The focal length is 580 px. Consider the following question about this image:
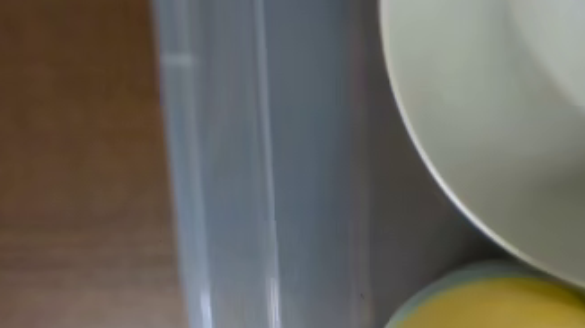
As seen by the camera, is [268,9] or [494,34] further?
[268,9]

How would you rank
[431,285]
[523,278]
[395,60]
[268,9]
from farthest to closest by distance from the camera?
1. [268,9]
2. [431,285]
3. [523,278]
4. [395,60]

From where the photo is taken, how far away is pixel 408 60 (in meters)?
0.199

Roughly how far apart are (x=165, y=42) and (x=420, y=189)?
144 mm

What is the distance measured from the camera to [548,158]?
0.739 feet

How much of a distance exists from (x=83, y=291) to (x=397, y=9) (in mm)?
245

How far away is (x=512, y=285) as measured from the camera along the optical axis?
211mm

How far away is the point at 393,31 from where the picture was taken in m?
0.192

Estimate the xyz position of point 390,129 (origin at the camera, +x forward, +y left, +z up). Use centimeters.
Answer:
(27.6, -4.7, 1.6)

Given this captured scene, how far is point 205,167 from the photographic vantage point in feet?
1.013

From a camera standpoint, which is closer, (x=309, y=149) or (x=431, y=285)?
(x=431, y=285)

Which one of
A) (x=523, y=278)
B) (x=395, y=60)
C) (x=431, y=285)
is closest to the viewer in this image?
(x=395, y=60)

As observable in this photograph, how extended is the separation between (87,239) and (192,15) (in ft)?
0.445

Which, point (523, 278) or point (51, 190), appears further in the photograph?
point (51, 190)

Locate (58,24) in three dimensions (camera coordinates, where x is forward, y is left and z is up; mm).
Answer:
(321, 115, 70)

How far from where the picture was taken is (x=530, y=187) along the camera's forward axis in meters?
0.217

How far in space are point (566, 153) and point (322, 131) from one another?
0.376 ft

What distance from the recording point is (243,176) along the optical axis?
0.994 feet

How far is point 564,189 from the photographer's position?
0.219 metres

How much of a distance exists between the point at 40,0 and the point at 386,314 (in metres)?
0.236

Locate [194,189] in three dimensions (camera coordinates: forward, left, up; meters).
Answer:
(0.313, 0.049, -0.013)

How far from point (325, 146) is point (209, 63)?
0.230 feet

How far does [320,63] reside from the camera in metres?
0.281
